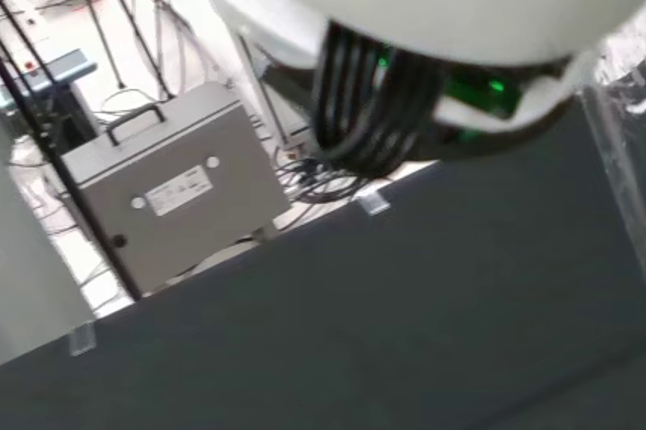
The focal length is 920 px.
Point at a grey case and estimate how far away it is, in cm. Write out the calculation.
Location: (178, 190)
Edges: (142, 114), (219, 249)
Size in the image = sqrt((219 - 142)**2 + (249 - 114)**2) = 155 px
Actual size ~ 35.4 cm
Distance from the camera = focal length * actual size / size in the image = 920 * 35.4 / 155 = 210.1 cm
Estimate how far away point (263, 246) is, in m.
0.81
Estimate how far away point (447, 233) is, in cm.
74.5
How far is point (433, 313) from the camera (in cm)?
66.6
